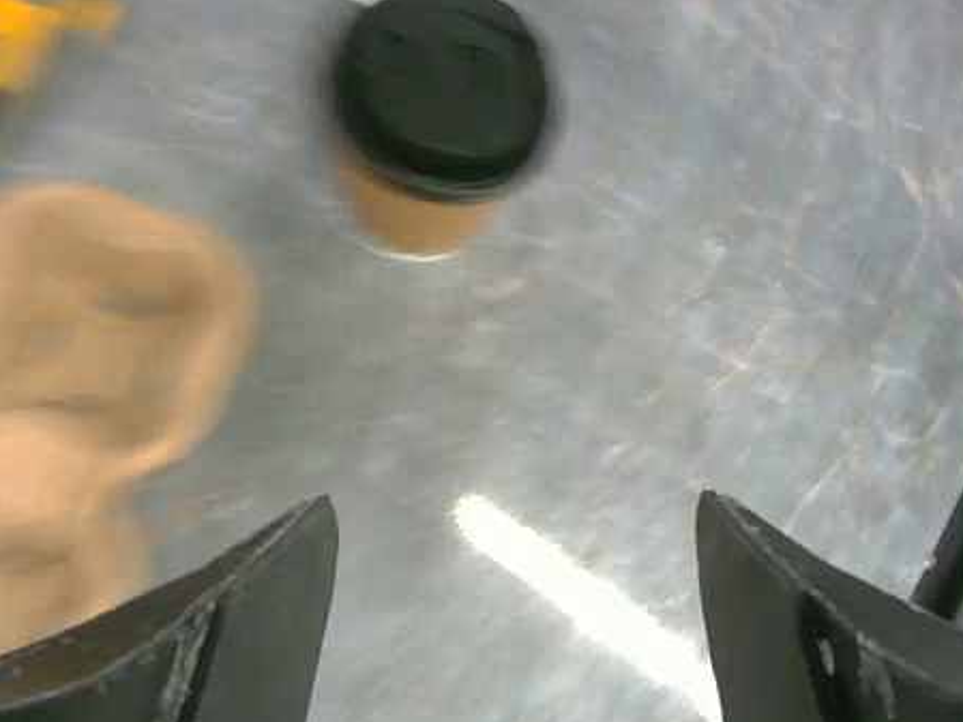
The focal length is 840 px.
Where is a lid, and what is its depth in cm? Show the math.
Pixel: (440, 84)
Endpoints: (335, 92), (547, 92)
Size in pixels = 547 - 335 = 212 px
Physical size ~ 7.6 cm
Distance from the camera = focal length * physical size / size in pixels = 840 * 7.6 / 212 = 30.1 cm
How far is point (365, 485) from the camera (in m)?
0.36
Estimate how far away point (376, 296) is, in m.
0.38
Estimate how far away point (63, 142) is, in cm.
36.2
